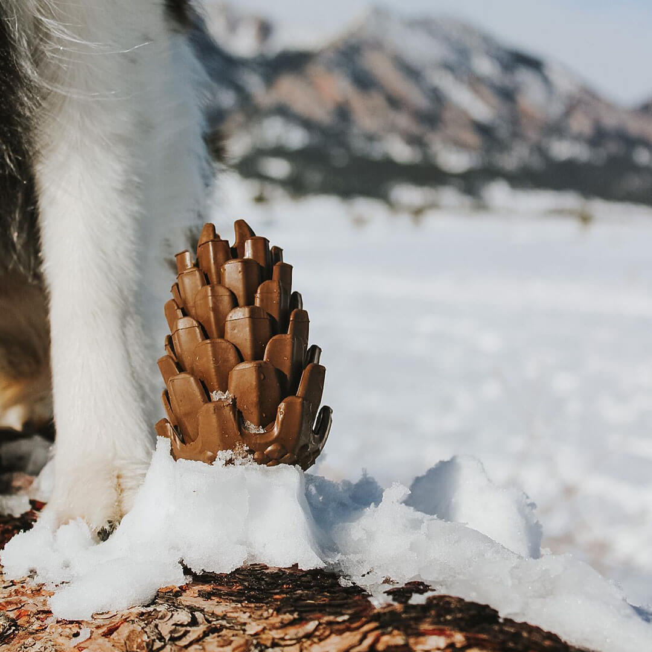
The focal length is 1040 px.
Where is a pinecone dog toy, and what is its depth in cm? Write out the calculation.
Location: (239, 357)
Edge pixels: (212, 226), (258, 462)
Span in the image = √((258 - 212)² + (462 - 226)²) = 240 px
Actual span ≈ 12.0 cm
Distance from the camera = focal length × actual span / span in the image = 1040 × 12.0 / 240 = 52.0 cm
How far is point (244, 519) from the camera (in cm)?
49.4
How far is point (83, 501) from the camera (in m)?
0.593
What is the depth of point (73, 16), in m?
0.650
